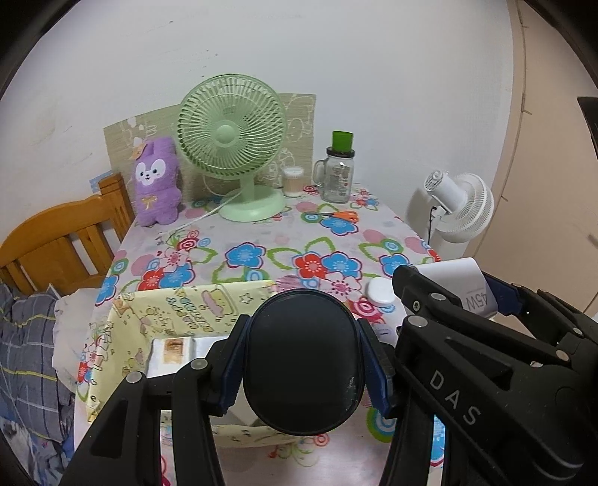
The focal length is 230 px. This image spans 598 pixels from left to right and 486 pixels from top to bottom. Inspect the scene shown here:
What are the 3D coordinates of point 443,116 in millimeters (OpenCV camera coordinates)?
(544, -554, 623)

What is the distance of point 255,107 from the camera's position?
326 millimetres

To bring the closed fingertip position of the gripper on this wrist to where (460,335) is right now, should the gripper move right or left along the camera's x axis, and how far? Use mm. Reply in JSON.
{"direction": "right", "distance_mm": 50}

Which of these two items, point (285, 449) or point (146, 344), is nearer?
point (285, 449)

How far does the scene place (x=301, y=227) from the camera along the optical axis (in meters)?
0.50

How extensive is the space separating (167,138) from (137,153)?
0.298ft

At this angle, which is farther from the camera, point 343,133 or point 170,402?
point 343,133

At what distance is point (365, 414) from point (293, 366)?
0.19 meters

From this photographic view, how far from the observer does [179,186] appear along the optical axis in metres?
0.56

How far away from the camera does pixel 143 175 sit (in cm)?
43.5

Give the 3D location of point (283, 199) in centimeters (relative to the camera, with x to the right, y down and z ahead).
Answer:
(-4.6, -15.6, 56.7)

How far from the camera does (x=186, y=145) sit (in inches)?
14.26

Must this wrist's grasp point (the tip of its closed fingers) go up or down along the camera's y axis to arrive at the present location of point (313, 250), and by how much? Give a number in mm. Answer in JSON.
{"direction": "up", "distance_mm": 56}

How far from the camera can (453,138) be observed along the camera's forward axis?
697mm

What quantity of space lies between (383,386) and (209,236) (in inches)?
18.56

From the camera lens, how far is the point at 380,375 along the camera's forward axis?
7.0 cm

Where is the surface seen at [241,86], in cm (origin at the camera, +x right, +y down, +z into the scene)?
(-10.2, -29.8, 30.1)

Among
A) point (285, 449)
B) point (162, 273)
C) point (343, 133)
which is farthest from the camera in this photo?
point (343, 133)

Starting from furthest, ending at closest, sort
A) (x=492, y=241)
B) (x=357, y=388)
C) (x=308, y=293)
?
(x=492, y=241), (x=308, y=293), (x=357, y=388)

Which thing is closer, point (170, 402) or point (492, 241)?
point (170, 402)

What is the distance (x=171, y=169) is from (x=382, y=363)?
1.907 feet

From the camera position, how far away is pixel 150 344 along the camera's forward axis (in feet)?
0.80

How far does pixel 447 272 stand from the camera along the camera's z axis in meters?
0.12

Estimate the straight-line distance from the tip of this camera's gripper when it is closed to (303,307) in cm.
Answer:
1.9

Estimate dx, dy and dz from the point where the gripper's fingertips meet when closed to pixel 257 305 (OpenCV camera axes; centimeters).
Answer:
(-4.9, 1.5, 11.9)

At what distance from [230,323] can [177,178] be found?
19.50 inches

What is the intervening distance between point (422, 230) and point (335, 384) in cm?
106.1
